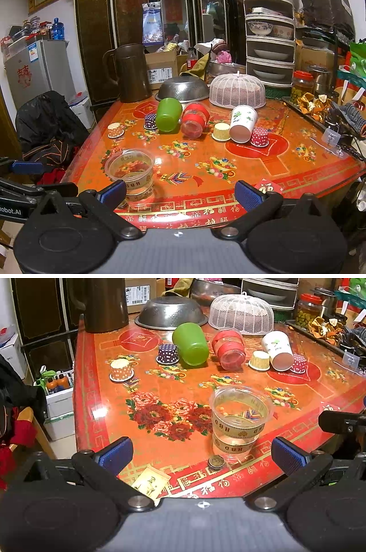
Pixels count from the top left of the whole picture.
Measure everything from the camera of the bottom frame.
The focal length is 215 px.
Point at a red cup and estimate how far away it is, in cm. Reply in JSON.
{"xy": [228, 349], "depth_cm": 41.4}
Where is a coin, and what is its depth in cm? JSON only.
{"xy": [216, 462], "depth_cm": 25.9}
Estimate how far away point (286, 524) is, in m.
0.047
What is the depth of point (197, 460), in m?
0.264
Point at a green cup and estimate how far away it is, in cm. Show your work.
Position in the image: (190, 348)
Endpoints: (178, 350), (205, 337)
Apparent span = sqrt((205 - 178)^2 + (350 - 337)^2) = 30 px
Real span: about 6.2 cm
Depth = focal length * real span / apparent span = 215 * 6.2 / 30 = 44.4 cm
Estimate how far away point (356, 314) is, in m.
0.871
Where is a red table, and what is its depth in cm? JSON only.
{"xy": [101, 369], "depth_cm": 42.7}
